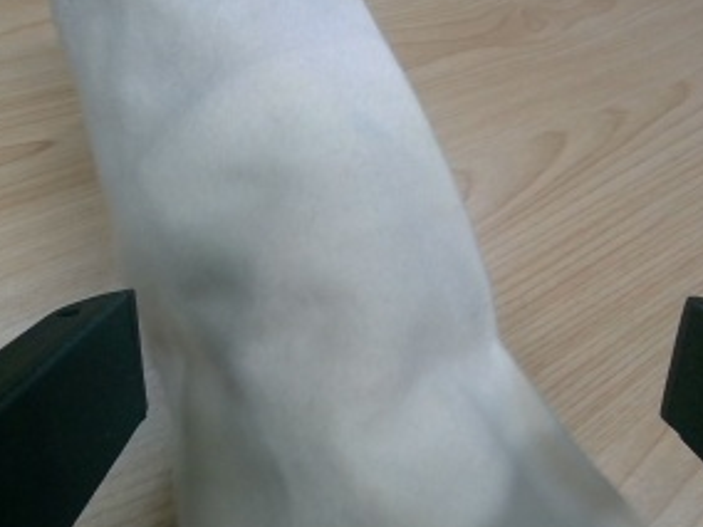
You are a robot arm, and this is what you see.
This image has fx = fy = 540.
1. Locate the rolled white cloth with one point.
[320, 293]
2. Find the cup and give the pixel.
No cup in view, so I can't say.
3. What's the distance to the surface at [330, 189] from the camera position? Roughly is fine. Reply in plain English.
Depth: 8 cm.
